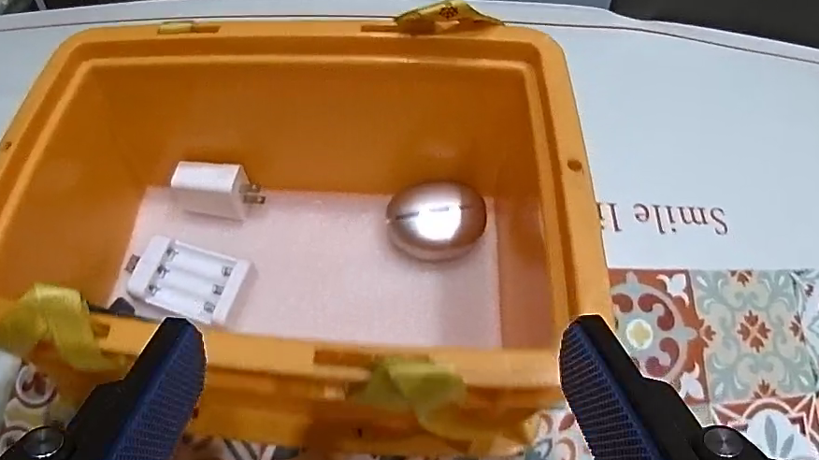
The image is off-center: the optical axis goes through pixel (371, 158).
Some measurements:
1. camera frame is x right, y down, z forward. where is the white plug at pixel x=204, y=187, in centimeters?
(-11.4, 0.7, 36.1)
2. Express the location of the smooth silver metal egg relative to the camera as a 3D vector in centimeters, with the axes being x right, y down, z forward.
(3.5, 2.8, 35.3)
